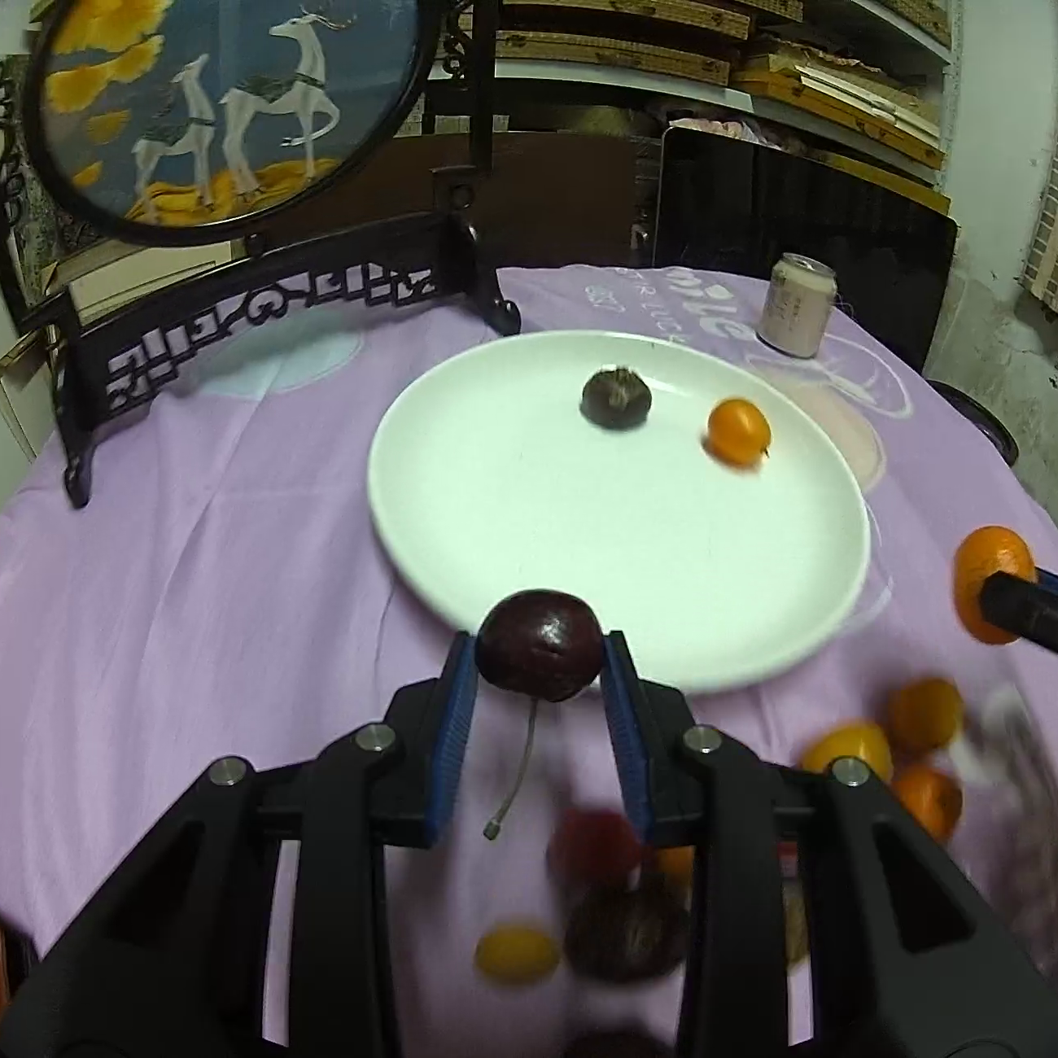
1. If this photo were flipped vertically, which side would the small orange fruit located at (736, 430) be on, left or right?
Right
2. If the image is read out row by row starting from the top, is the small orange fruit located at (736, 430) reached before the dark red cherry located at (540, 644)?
Yes
